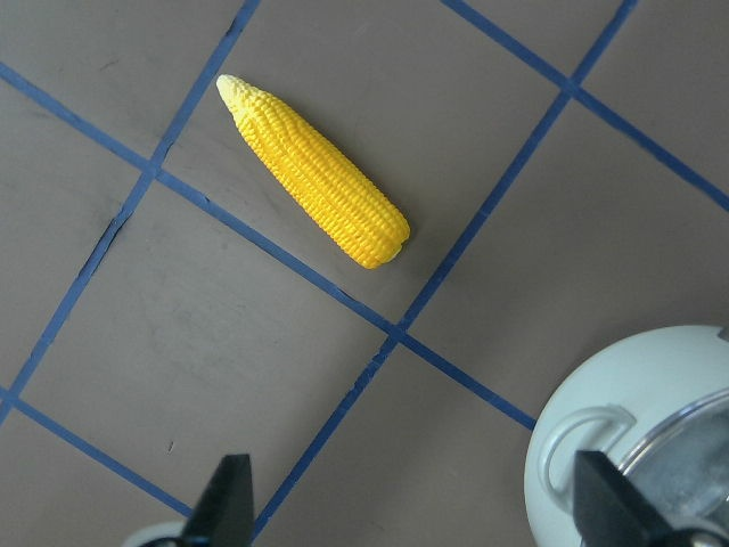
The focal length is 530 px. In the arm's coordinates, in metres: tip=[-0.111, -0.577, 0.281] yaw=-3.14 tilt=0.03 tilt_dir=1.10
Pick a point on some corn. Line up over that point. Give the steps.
Corn: at (333, 190)
Spot straight below the gripper: (387, 301)
Offset right in the picture: about -0.040 m
Offset up in the picture: about 0.089 m
Picture right, in the arm's axes = (cos(yaw), sin(yaw)) = (cos(-3.14), sin(-3.14)) = (-1.000, -0.002)
Picture up, in the arm's axes = (-sin(yaw), cos(yaw)) = (0.002, -1.000)
Move = offset right * picture right + offset up * picture up = -0.040 * (-1.000, -0.002) + 0.089 * (0.002, -1.000) = (0.040, -0.089) m
Goal = tip + move = (-0.111, -0.577) + (0.040, -0.089) = (-0.071, -0.666) m
Length of the move = sqrt(0.040^2 + (-0.089)^2) = 0.098 m
Lined up to begin with (within 0.02 m)? 0.098 >= 0.02, so no
